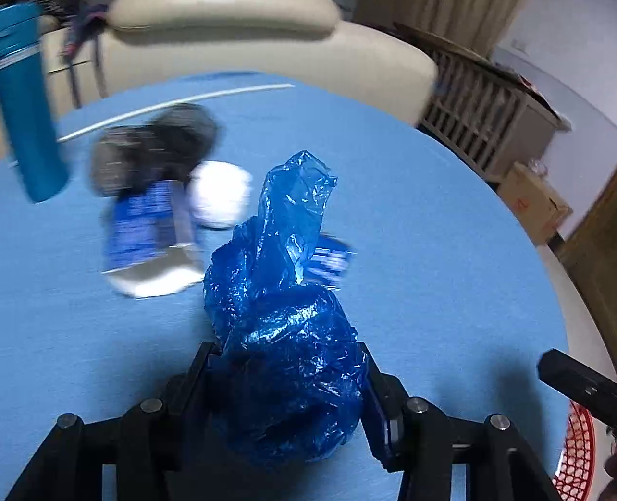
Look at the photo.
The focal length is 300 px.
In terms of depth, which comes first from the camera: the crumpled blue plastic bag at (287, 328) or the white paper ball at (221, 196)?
the crumpled blue plastic bag

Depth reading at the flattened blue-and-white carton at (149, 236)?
18.1 centimeters

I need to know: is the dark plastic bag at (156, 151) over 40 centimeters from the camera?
no

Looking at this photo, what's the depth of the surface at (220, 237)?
24.4 centimeters

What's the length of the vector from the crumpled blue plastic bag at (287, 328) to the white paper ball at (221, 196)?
16.7 centimeters

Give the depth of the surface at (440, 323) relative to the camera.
23.2 centimeters

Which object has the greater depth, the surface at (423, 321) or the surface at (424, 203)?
the surface at (424, 203)

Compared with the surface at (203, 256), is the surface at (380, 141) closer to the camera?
no

